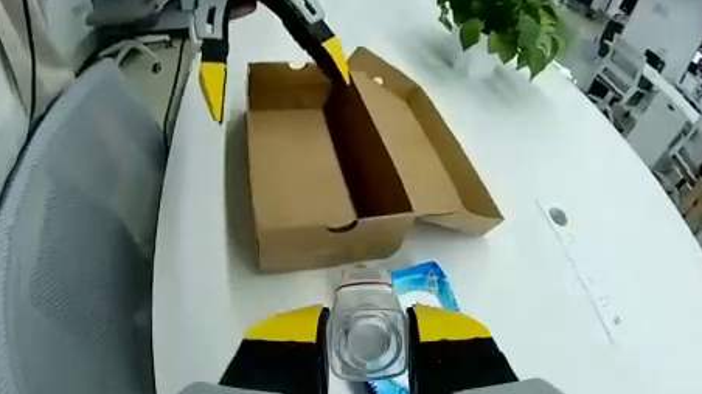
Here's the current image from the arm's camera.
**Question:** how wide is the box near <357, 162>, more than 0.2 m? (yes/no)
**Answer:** yes

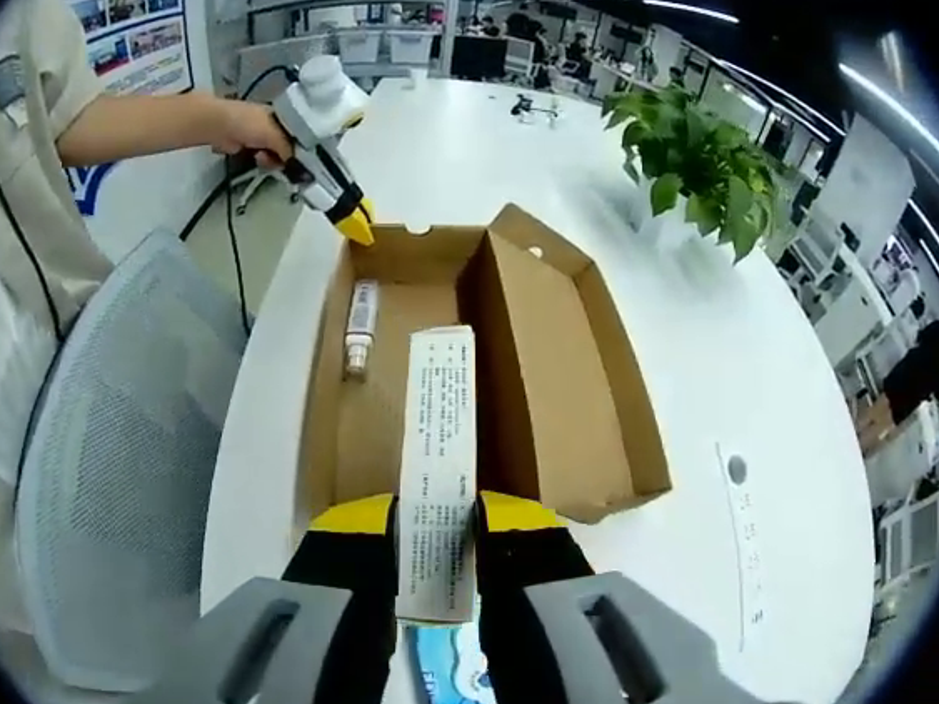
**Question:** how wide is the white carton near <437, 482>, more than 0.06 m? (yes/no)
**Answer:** no

